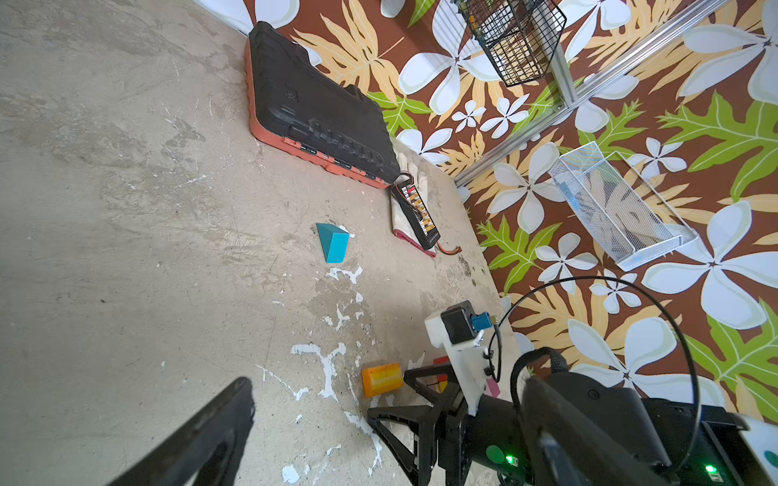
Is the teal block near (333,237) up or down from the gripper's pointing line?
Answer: down
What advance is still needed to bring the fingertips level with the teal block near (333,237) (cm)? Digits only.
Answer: 26.5
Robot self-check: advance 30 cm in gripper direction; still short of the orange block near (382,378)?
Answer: Nope.
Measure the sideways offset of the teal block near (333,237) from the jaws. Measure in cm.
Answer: 6.7 to the left
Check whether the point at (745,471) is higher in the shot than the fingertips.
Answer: Nope.
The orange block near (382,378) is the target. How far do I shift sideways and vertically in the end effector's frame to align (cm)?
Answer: 0.3 to the left; 20.2 down
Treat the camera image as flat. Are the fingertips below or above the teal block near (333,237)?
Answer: Below.
